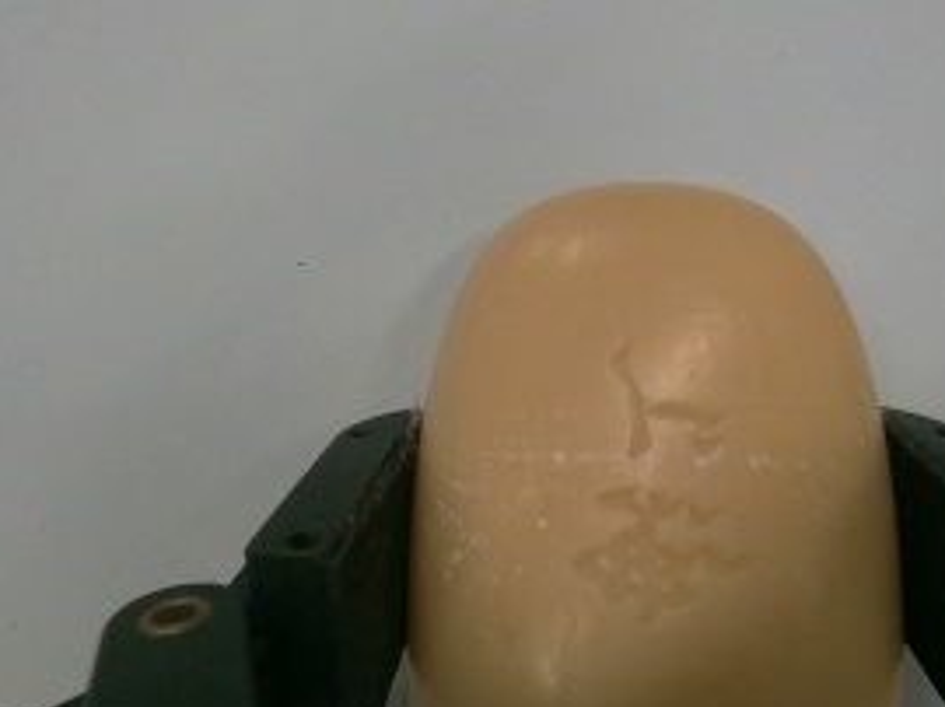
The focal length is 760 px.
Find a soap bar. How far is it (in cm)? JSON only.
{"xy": [652, 565], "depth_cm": 7.2}
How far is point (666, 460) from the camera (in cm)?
7.5
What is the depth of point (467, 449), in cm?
8.0
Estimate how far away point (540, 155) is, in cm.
12.9
